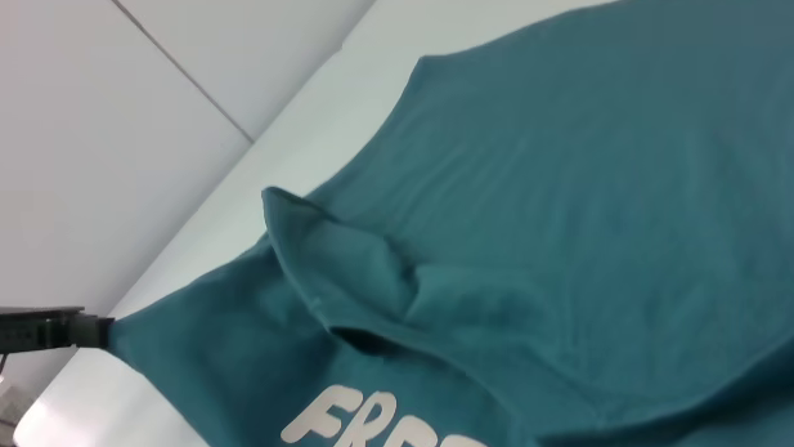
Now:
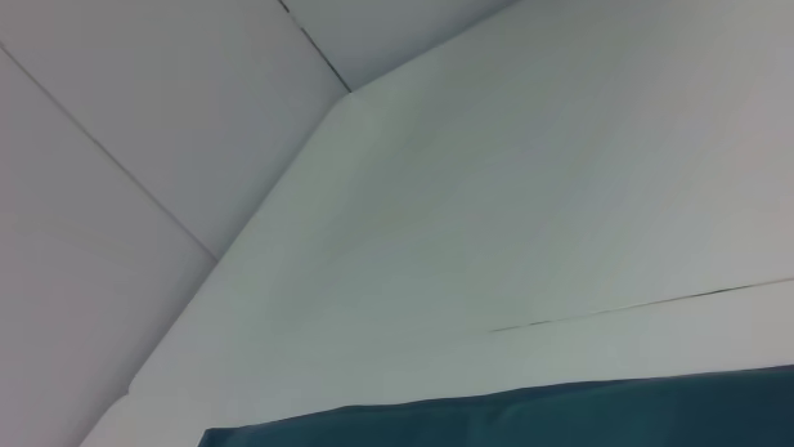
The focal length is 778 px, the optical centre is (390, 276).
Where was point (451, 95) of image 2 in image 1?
out of view
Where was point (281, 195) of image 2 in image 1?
out of view
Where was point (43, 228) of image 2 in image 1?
out of view
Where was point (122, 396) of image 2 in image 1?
[335, 53]
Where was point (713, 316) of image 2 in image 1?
out of view
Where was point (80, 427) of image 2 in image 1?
[299, 74]
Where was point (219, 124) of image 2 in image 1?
out of view
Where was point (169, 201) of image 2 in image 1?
out of view
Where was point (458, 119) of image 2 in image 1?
out of view
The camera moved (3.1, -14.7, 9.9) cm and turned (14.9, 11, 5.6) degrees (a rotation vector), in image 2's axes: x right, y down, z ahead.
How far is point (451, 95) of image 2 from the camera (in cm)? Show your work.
Same point in image 1: out of view, so can't triangulate
Estimated depth ≈ 91.4 cm
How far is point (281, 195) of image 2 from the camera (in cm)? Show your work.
Same point in image 1: out of view, so can't triangulate
Estimated depth ≈ 106.7 cm
